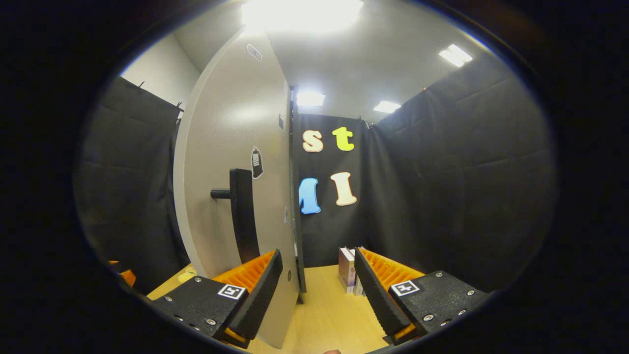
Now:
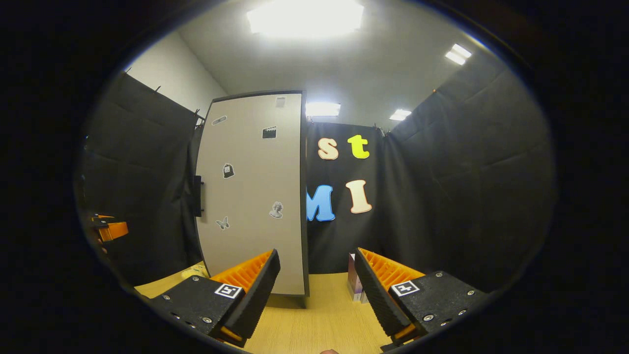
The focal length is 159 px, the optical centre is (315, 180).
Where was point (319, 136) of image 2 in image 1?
[304, 128]
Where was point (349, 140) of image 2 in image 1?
[333, 132]
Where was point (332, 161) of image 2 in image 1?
[317, 153]
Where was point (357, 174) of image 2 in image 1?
[341, 167]
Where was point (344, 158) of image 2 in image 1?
[328, 150]
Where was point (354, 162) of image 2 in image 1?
[338, 154]
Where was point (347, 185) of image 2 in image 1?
[331, 177]
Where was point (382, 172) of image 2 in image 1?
[367, 164]
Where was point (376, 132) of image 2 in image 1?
[361, 125]
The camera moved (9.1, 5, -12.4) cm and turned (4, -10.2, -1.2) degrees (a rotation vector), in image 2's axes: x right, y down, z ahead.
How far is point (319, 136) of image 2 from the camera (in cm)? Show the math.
In image 1: (304, 128)
Lens distortion: too large to triangulate
Estimated depth ≈ 138.2 cm
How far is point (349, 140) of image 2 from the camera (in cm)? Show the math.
In image 1: (333, 132)
Lens distortion: too large to triangulate
Estimated depth ≈ 139.0 cm
